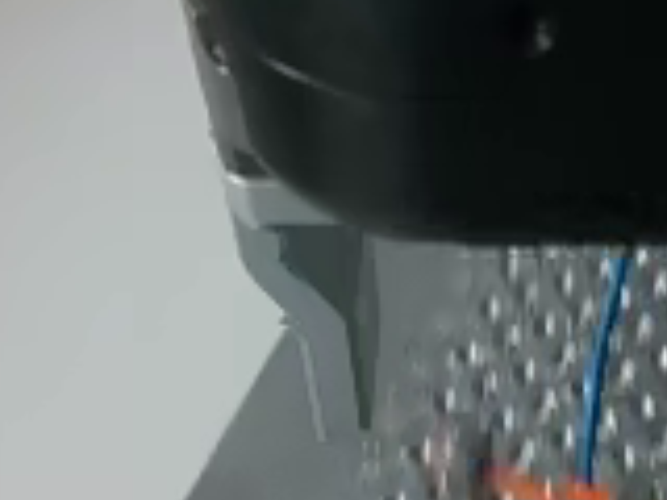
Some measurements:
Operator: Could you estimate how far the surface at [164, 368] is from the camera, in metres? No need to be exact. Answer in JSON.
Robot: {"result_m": 0.44}
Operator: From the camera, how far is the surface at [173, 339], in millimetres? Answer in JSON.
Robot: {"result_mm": 445}
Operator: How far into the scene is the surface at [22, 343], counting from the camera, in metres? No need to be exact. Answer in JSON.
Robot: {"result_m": 0.45}
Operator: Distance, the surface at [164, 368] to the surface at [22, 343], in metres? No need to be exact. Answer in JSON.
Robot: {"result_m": 0.05}
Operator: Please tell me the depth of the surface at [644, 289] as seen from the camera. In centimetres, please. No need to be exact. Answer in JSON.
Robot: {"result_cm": 42}
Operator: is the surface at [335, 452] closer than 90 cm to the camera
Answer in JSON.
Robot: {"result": true}
